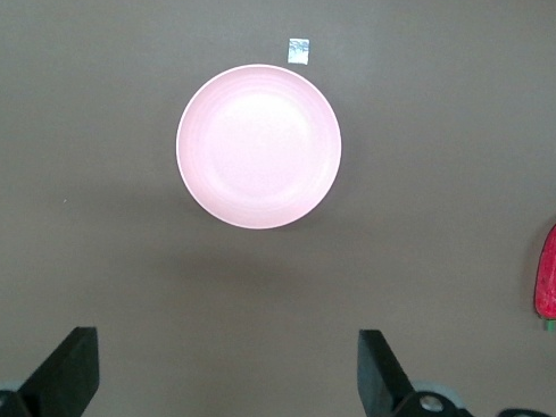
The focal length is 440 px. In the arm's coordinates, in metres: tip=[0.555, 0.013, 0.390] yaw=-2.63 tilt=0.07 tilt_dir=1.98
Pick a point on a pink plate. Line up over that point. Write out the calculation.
Pink plate: at (259, 147)
Where the gripper would land: (251, 173)
Error right in the image ~ 0.011 m
Error up in the image ~ 0.033 m
Image right, in the arm's axes = (cos(yaw), sin(yaw)) = (cos(-2.63), sin(-2.63)) = (-0.872, -0.490)
Image up, in the arm's axes = (-sin(yaw), cos(yaw)) = (0.490, -0.872)
Move = error right * image right + error up * image up = 0.011 * (-0.872, -0.490) + 0.033 * (0.490, -0.872) = (0.007, -0.034) m
Target = tip + move = (0.555, 0.013) + (0.007, -0.034) = (0.562, -0.021) m
Distance to move = sqrt(0.007**2 + (-0.034)**2) = 0.035 m
Lined up to begin with (within 0.02 m)? 0.035 >= 0.02, so no
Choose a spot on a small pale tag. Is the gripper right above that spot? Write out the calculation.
Small pale tag: at (298, 50)
Where the gripper would land: (251, 173)
Error right in the image ~ 0.060 m
Error up in the image ~ 0.150 m
Image right, in the arm's axes = (cos(yaw), sin(yaw)) = (cos(-2.63), sin(-2.63)) = (-0.872, -0.490)
Image up, in the arm's axes = (-sin(yaw), cos(yaw)) = (0.490, -0.872)
Move = error right * image right + error up * image up = 0.060 * (-0.872, -0.490) + 0.150 * (0.490, -0.872) = (0.021, -0.160) m
Target = tip + move = (0.555, 0.013) + (0.021, -0.160) = (0.576, -0.147) m
Distance to move = sqrt(0.021**2 + (-0.160)**2) = 0.161 m
Lined up (within 0.02 m)? 0.161 >= 0.02, so no
